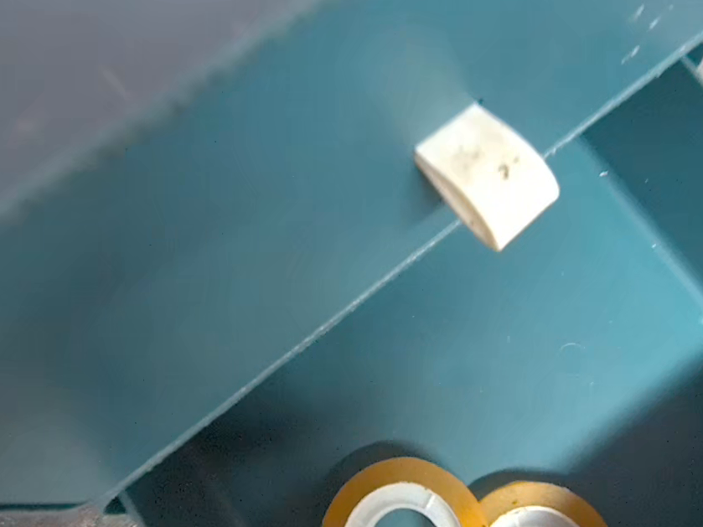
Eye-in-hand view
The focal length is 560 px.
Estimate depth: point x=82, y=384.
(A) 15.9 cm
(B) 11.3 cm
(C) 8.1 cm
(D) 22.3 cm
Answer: C
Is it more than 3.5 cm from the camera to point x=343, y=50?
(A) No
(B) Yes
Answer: B
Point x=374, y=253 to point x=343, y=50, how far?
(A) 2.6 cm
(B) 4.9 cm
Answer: B
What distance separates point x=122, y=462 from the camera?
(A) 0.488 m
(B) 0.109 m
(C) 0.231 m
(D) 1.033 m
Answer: B
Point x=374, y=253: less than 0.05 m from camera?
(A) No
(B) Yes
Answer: A
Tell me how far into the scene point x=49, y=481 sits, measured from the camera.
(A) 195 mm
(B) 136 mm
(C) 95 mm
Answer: C
